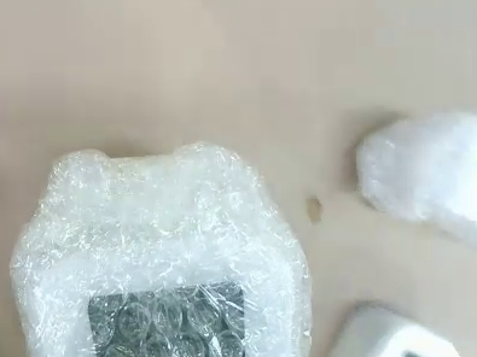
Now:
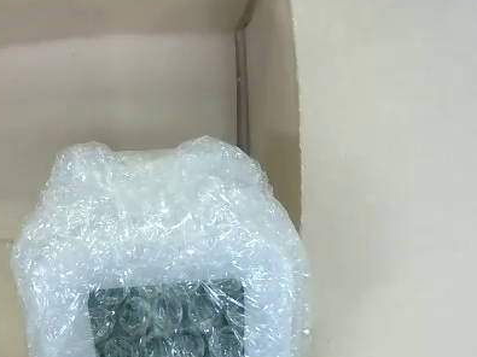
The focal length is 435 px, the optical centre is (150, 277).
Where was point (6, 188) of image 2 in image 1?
out of view
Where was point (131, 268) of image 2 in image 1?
moved
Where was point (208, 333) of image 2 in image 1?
moved
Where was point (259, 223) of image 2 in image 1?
moved
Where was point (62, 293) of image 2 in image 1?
moved
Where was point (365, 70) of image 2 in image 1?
out of view
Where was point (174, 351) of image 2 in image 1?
moved
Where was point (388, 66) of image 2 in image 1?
out of view
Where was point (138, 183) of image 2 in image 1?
moved
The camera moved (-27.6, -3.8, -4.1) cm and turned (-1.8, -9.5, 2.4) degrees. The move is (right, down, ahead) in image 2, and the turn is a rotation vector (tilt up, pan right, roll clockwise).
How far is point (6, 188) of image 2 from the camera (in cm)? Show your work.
Match in image 1: out of view, so can't triangulate
Depth by eye: about 26.4 cm
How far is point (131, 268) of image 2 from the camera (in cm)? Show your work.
Match in image 1: it moved, so can't triangulate
Depth by eye: about 10.3 cm
